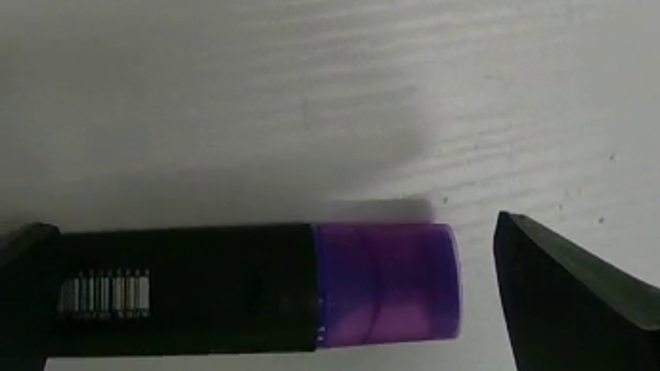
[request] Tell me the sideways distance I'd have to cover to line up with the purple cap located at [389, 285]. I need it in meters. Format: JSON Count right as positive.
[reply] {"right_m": 0.023}
